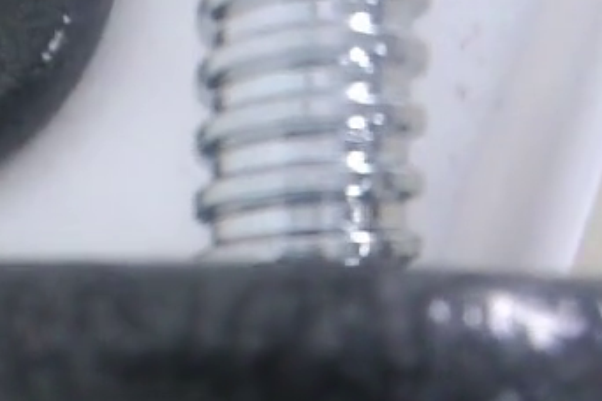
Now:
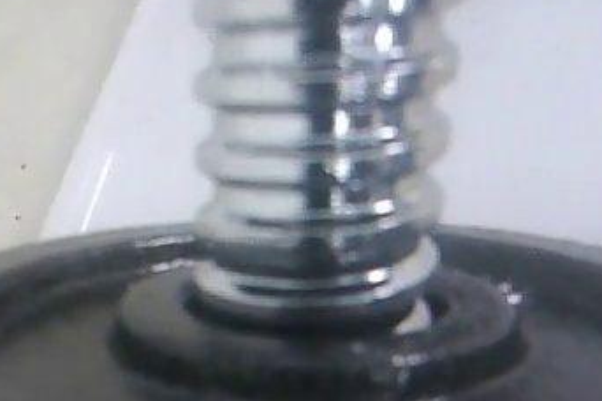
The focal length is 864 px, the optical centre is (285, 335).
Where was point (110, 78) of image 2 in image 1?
out of view
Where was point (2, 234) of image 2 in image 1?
out of view
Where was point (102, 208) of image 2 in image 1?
out of view
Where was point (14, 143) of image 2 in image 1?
out of view
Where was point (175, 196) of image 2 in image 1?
out of view
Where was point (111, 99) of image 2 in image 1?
out of view
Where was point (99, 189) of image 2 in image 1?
out of view
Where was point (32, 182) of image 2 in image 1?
out of view
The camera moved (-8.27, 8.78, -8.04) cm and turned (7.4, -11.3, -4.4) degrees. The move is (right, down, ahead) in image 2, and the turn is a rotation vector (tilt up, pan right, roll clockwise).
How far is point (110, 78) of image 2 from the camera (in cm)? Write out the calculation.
Same point in image 1: out of view, so can't triangulate
Estimated depth ~ 30.4 cm
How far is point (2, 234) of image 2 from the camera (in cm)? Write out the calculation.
Same point in image 1: out of view, so can't triangulate
Estimated depth ~ 30.1 cm
